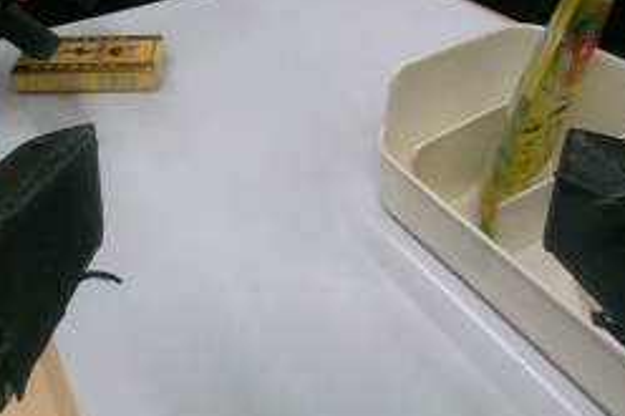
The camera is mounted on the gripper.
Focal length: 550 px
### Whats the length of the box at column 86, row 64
122 millimetres.

